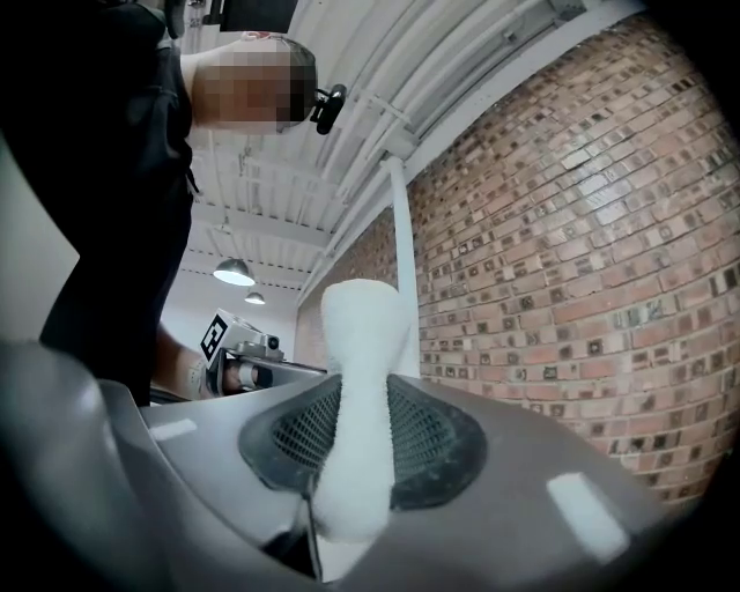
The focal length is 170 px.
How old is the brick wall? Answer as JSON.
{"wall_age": null, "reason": "cannot be told from the photo"}
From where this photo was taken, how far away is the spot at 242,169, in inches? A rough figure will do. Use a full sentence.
The photo places the spot at 242,169 at a depth of 45 in.
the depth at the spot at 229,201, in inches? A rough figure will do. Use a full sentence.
The camera sees the spot at 229,201 at a depth of 70 in.
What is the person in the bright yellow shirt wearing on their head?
The person's shirt is black, not yellow, and they have a cap on with a dark device attached.
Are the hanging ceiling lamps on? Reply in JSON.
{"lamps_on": true}
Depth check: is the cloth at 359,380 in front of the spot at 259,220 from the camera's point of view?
yes
